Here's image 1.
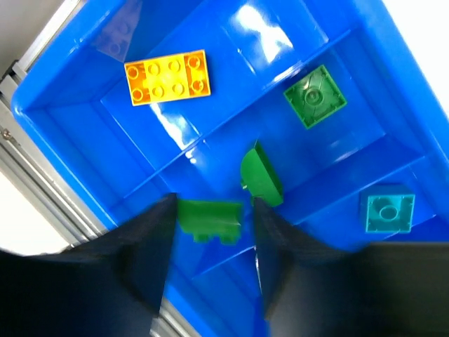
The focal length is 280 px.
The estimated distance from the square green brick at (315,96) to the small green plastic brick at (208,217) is 0.11 m.
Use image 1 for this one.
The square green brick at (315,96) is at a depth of 0.19 m.
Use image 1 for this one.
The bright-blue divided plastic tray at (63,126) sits 0.19 m from the camera.
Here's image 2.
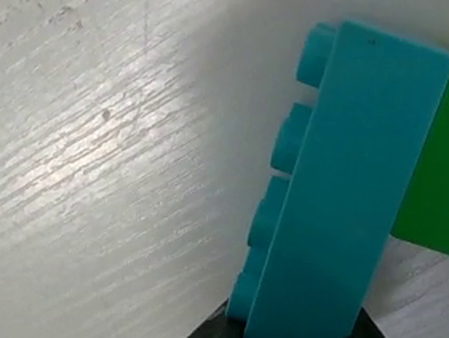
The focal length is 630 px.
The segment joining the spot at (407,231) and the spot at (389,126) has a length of 0.02 m.
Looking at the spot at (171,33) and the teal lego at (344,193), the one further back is the spot at (171,33).
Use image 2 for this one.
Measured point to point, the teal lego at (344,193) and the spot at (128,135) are 0.05 m apart.
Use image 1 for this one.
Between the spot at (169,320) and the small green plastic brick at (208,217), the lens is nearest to the small green plastic brick at (208,217).
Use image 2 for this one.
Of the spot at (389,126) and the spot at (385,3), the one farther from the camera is the spot at (385,3).
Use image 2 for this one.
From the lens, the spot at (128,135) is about 0.14 m away.
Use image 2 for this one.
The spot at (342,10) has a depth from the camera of 0.13 m.
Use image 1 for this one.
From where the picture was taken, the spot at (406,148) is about 0.17 m away.
